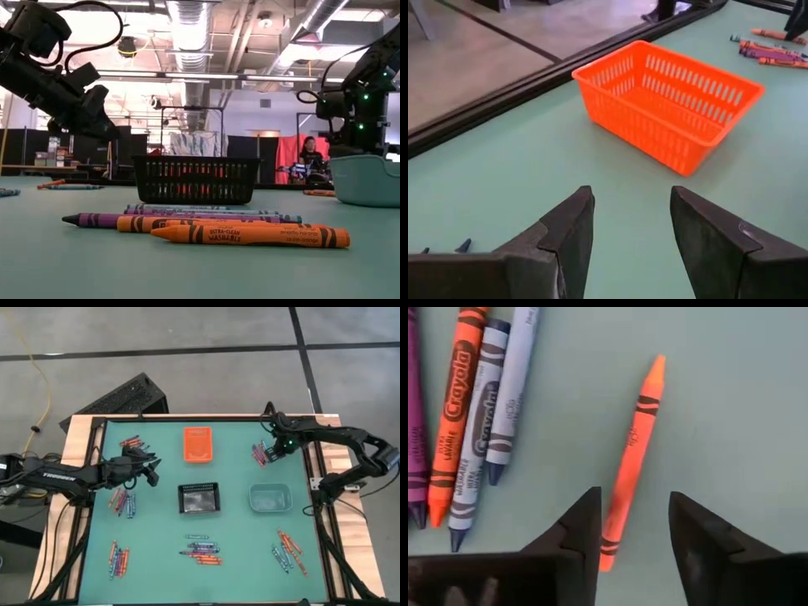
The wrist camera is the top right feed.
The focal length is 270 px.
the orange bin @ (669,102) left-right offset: right 0.064m
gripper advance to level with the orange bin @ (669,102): 0.230m
